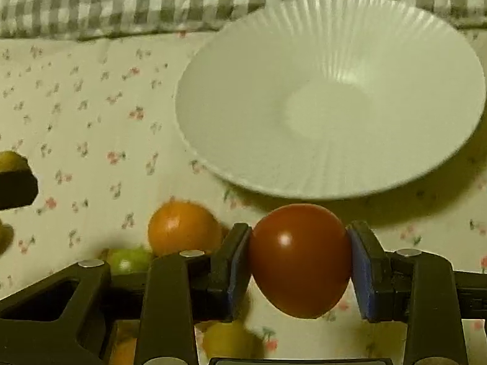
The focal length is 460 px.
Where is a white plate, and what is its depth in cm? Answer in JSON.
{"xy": [330, 97], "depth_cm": 34.6}
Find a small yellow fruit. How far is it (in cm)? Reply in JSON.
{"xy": [234, 341], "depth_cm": 20.4}
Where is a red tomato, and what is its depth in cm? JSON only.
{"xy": [299, 246], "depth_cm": 12.1}
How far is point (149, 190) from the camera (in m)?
0.303
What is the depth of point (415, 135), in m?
0.286
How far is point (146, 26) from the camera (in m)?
0.440
